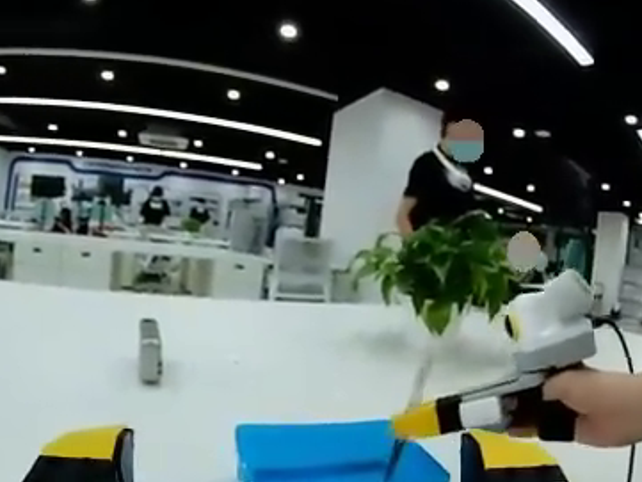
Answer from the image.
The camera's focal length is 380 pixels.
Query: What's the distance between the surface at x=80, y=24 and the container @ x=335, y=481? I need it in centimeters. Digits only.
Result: 383
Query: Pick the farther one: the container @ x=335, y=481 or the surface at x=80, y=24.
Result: surface at x=80, y=24
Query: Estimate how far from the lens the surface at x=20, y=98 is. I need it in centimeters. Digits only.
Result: 362
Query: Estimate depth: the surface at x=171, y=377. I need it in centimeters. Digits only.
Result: 51
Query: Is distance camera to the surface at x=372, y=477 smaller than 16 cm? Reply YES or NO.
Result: NO.
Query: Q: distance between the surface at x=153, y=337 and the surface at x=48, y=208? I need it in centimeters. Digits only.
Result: 548
